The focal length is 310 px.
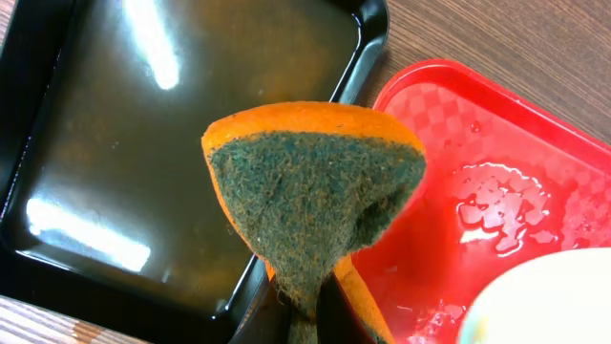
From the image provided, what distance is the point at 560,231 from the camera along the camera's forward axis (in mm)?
277

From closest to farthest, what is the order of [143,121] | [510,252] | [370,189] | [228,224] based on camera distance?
[370,189]
[143,121]
[228,224]
[510,252]

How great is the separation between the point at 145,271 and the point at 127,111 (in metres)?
0.123

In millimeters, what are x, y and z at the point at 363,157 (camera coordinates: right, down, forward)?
(14, -4, 76)

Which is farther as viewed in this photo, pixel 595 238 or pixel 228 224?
pixel 595 238

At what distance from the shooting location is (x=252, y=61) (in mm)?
217

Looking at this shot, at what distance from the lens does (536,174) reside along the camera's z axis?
0.263 meters

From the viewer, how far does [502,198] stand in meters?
0.264

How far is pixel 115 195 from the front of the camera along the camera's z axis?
227 millimetres

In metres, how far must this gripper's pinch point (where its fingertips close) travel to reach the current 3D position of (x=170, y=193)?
0.170

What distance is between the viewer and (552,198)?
0.884ft

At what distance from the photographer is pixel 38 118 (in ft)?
0.685

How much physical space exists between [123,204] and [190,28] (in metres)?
0.136

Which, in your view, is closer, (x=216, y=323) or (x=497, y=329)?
(x=216, y=323)

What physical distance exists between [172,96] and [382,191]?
18.7 centimetres

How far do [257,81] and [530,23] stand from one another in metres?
0.215

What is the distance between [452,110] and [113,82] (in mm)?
250

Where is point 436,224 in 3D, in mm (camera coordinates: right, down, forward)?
(111, 43, 263)

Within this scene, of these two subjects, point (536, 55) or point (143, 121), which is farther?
point (536, 55)

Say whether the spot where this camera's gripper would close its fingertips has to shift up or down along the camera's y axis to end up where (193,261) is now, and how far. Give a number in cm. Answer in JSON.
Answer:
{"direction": "down", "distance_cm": 3.6}

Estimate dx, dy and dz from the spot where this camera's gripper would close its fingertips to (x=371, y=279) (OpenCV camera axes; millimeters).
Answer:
(57, 58, 171)

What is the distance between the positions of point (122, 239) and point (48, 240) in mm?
53

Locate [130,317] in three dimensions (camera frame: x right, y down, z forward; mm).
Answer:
(-129, 106, 225)

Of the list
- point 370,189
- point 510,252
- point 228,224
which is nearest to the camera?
point 370,189

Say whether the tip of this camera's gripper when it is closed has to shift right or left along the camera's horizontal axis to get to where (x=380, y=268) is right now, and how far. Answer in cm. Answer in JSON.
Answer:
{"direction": "right", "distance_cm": 6.4}

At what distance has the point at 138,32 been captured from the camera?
206 millimetres

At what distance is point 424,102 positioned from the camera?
0.239 metres
